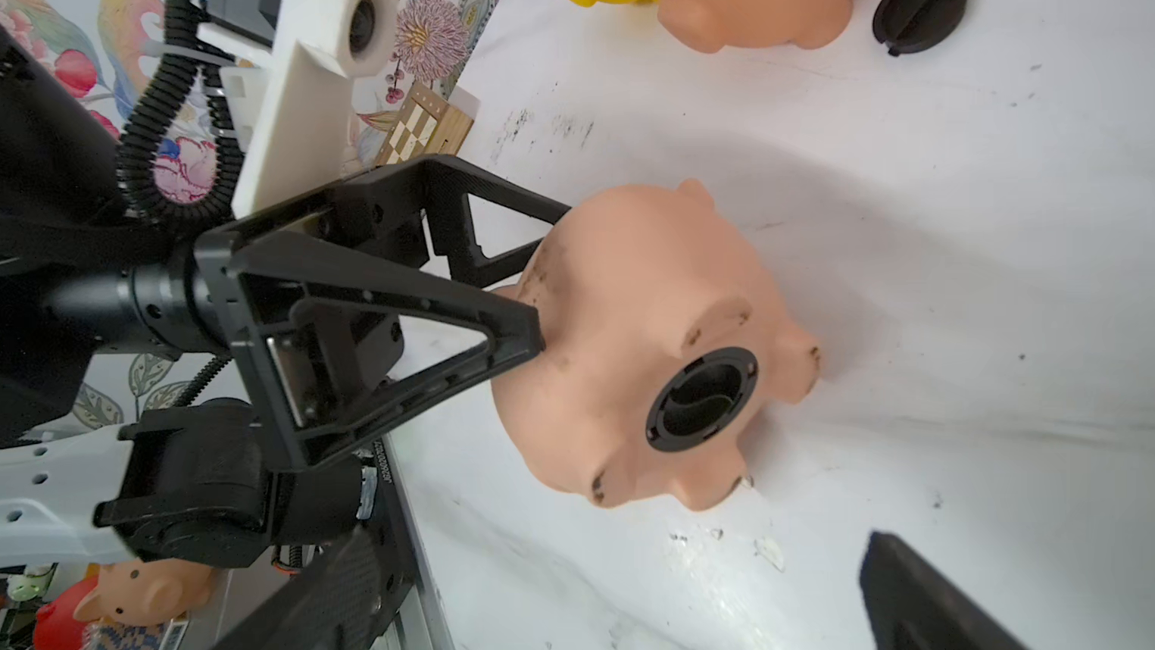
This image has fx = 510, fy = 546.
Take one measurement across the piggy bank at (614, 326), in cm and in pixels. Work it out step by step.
True size: about 10.7 cm
Edges: (544, 240), (739, 478)
Size in the image = sqrt((739 - 544)^2 + (478 - 240)^2) = 308 px
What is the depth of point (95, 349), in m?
0.186
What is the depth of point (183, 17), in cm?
15.5
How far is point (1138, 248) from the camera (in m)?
0.149
